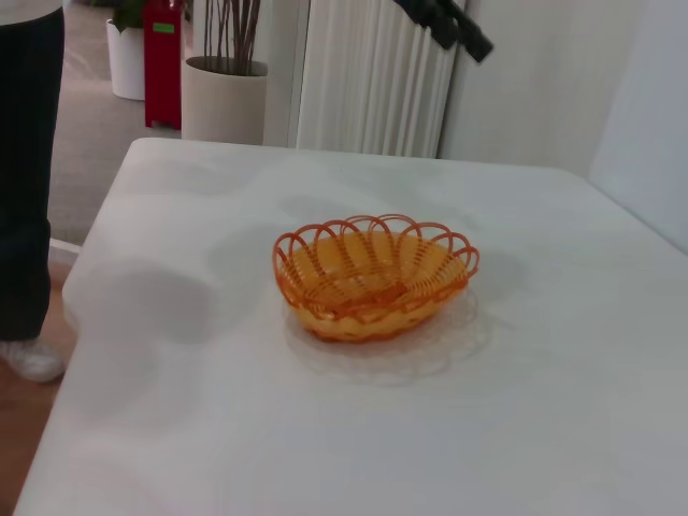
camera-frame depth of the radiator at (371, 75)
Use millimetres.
Approx. 1612 millimetres.
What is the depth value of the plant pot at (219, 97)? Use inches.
Approx. 84.2 inches.
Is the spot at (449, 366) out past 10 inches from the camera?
Yes.
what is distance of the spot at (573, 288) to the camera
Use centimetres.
Approx. 58.7 centimetres.
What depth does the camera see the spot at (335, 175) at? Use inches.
Approx. 30.9 inches.
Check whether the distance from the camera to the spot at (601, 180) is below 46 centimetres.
No.
